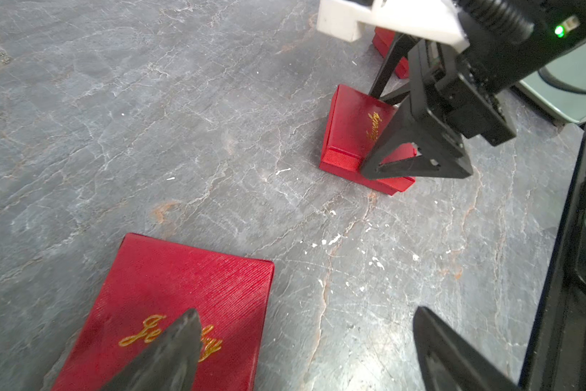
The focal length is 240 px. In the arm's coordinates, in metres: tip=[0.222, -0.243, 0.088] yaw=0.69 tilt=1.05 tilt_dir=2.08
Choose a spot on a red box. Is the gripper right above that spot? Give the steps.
Red box: pixel (355, 126)
Where the gripper would land: (270, 326)
Error right in the image ≈ 0.060 m
Error up in the image ≈ 0.149 m
Image right, in the arm's axes = (cos(yaw), sin(yaw)) = (cos(0.69), sin(0.69)) = (0.771, 0.637)
Image up, in the arm's axes = (-sin(yaw), cos(yaw)) = (-0.637, 0.771)
Move = error right · image right + error up · image up = 0.060 · (0.771, 0.637) + 0.149 · (-0.637, 0.771) = (-0.049, 0.153) m
Goal = tip + move = (0.222, -0.243) + (-0.049, 0.153) = (0.173, -0.090) m
Distance to move = √((-0.049)² + 0.153²) = 0.161 m
Lined up (within 0.02 m)? 0.161 ≥ 0.02, so no
